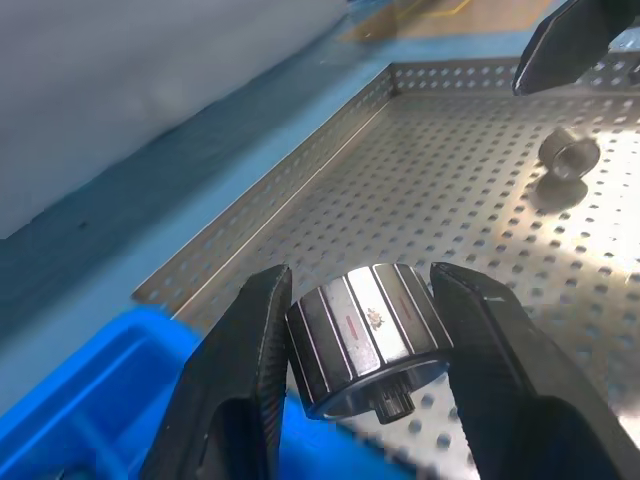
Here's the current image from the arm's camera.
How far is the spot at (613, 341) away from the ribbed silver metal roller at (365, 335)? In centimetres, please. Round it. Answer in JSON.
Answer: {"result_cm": 18}
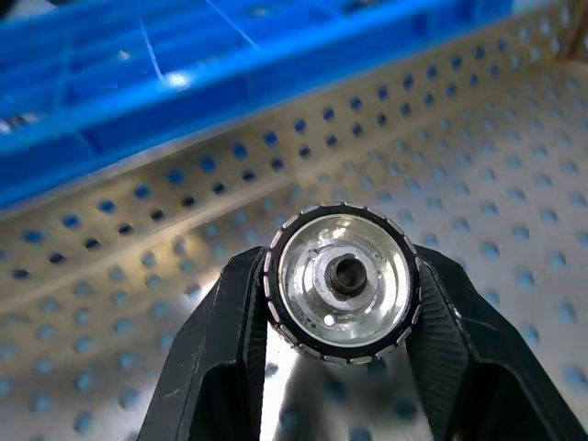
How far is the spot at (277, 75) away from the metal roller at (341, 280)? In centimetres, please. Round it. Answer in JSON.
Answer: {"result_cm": 10}
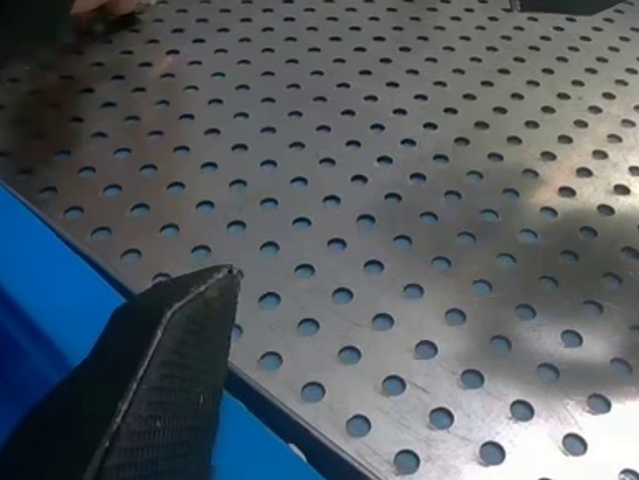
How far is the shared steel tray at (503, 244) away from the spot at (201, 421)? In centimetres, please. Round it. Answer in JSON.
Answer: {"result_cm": 14}
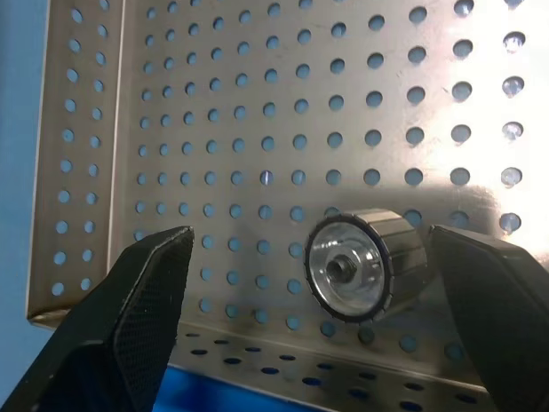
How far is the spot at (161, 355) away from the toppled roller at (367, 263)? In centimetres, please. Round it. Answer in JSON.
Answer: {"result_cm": 6}
